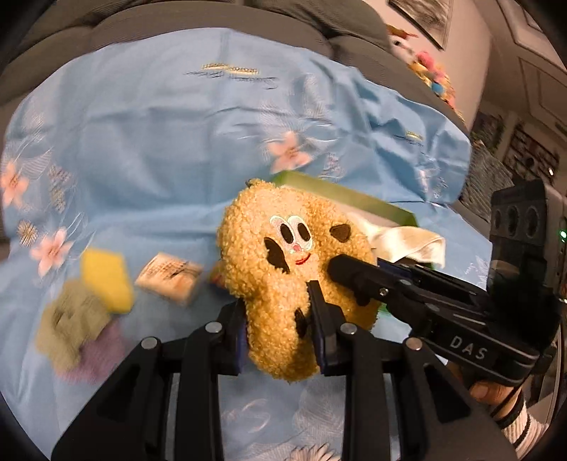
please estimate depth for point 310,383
17.9 cm.

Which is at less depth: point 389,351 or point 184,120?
Point 389,351.

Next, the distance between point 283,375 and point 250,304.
3.9 cm.

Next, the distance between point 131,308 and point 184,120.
29.4 cm.

